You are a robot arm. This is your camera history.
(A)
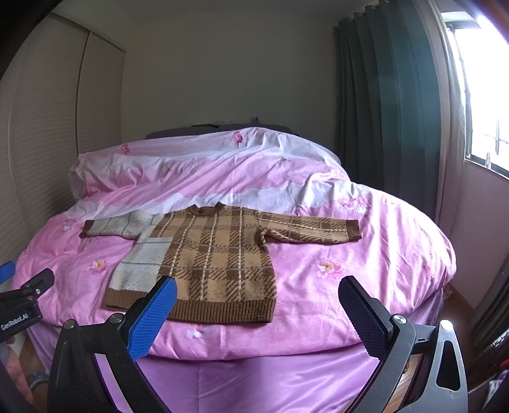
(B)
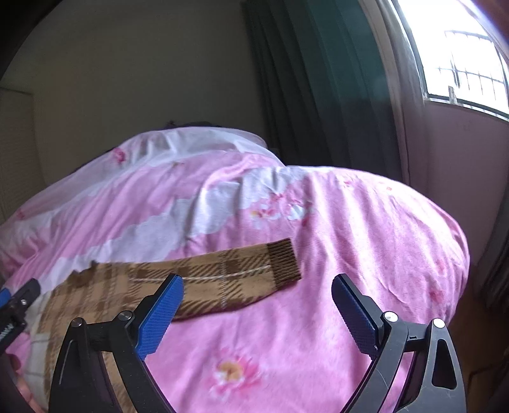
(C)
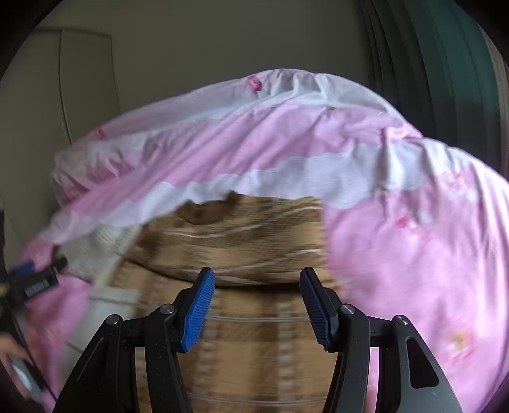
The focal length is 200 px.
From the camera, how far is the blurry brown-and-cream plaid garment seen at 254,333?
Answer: 175 mm
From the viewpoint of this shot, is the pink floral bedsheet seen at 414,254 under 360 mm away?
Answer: yes
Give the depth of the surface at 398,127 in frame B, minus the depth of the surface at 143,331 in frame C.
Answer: 759 mm
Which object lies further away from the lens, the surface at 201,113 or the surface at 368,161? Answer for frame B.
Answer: the surface at 201,113
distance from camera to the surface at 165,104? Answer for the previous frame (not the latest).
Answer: 1803 mm
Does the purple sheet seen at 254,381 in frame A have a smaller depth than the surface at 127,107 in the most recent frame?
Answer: yes
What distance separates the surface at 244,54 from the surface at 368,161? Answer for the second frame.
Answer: 2136 mm
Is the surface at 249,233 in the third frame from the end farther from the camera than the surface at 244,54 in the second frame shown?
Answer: no
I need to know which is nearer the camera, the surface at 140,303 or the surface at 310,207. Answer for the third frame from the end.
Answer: the surface at 140,303
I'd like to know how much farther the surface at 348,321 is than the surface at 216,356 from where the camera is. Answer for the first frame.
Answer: 44 mm
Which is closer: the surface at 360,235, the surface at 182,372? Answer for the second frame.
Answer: the surface at 182,372
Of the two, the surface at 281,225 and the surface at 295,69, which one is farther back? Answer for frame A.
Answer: the surface at 295,69
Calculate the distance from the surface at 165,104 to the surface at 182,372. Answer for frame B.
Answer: 2419 mm
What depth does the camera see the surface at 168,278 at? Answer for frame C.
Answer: 237 mm
